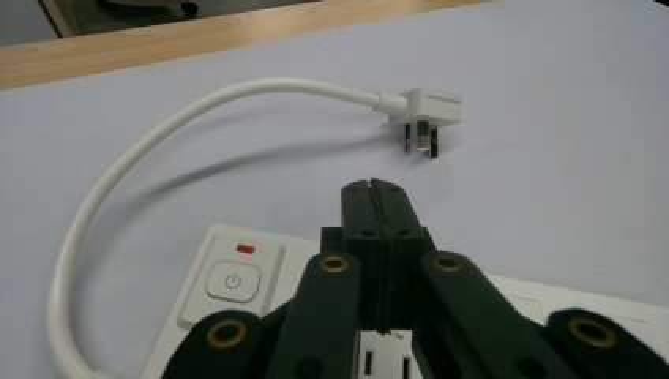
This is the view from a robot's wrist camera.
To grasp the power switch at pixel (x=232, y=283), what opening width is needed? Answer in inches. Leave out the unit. 0.7
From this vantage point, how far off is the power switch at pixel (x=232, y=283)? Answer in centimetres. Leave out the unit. 12.3
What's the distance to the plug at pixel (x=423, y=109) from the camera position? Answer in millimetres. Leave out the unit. 190
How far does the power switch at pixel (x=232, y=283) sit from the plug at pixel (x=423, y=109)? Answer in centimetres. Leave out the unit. 13.4
